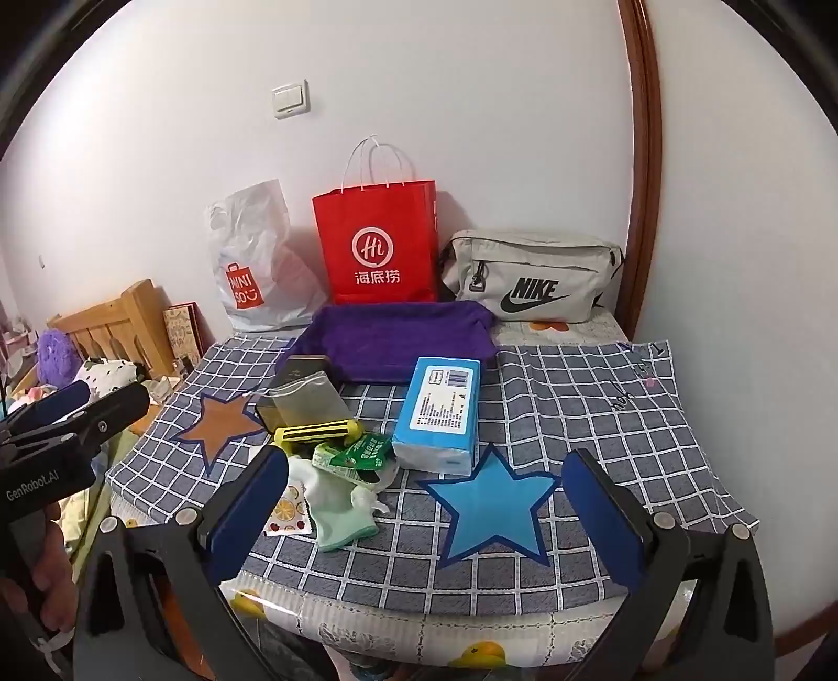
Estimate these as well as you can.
**With only a small cloth at hand, which would be easier to cover completely, the white Miniso bag located at 268,289 or the blue tissue pack?**
the blue tissue pack

**Suppose the image is mirrored across its horizontal midline. Is the white Miniso bag located at 268,289 then left or right of centre?**
left

**If a scanner bar swept this photo starting at its right side, which would it pass over later, the blue tissue pack or the orange star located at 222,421?**
the orange star

**If the two vertical halves of the frame changed places, would the orange star be found to the right of the centre line?**
yes

**Would a negative result for the width of the white Miniso bag located at 268,289 minus the width of the blue tissue pack indicate a calculation mistake?**
yes

